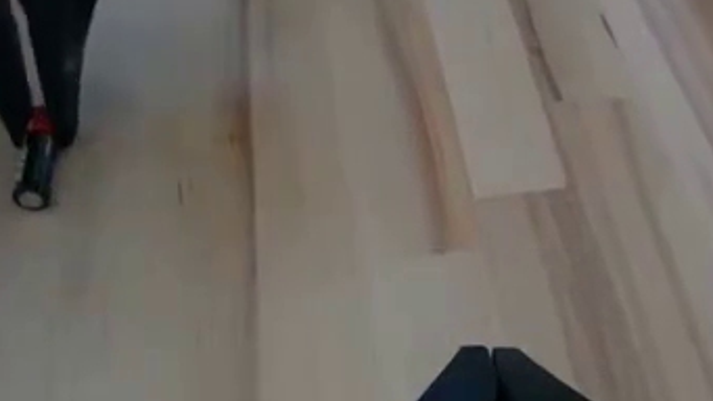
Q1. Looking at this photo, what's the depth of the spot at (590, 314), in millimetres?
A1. Roughly 250mm from the viewpoint.

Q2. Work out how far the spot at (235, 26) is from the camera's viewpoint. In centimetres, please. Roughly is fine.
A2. Estimated at 36cm.

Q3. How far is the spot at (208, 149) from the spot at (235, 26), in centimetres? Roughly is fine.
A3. Just about 8cm.

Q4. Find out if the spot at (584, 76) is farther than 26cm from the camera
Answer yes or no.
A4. Yes

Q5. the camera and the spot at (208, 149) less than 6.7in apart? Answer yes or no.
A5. No

